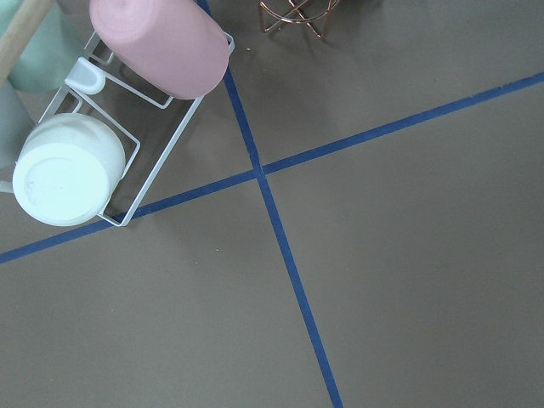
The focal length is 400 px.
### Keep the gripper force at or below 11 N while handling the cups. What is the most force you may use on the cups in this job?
You may use at most 11 N on the cups.

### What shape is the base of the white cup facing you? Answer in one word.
Round

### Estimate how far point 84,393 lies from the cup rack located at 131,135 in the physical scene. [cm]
27.3

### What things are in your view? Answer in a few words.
Cups, a white wire rack, a copper-coloured wire stand, a lined grey surface

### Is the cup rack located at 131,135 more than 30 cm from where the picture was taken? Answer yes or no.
yes

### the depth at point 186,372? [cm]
40.8

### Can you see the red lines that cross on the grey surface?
The lines crossing on the grey surface are blue, not red.

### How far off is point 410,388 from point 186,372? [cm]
23.0

